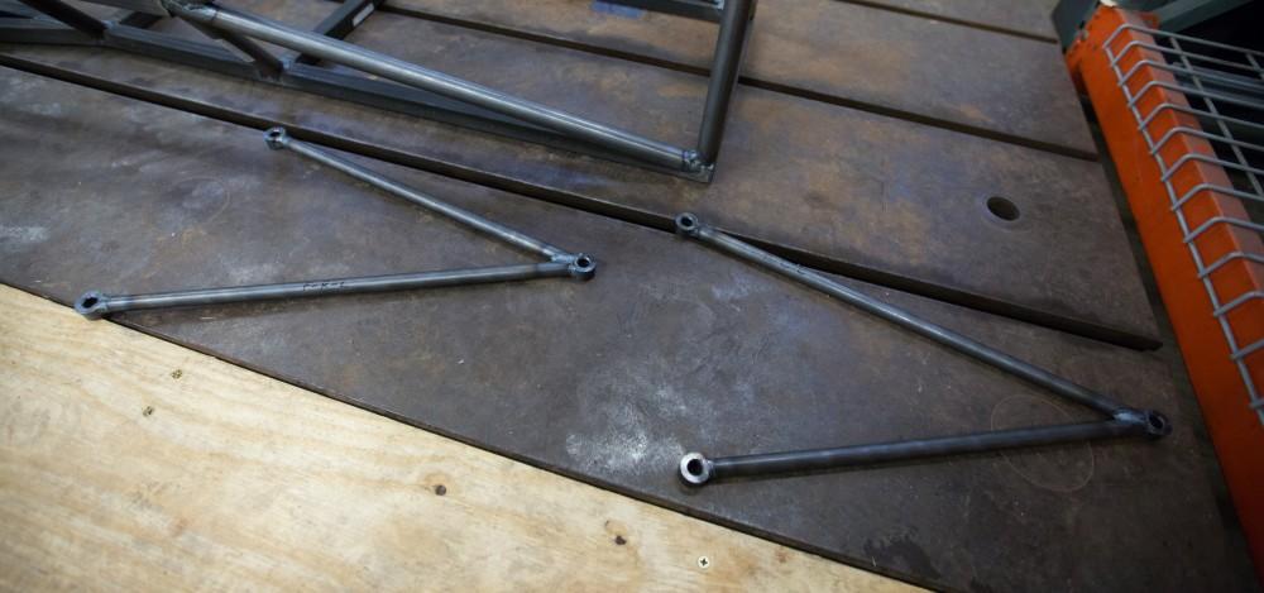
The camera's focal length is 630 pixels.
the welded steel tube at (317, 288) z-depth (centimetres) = 45
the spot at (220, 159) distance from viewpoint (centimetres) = 54
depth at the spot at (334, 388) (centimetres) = 42
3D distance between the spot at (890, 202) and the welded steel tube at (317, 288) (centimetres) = 44
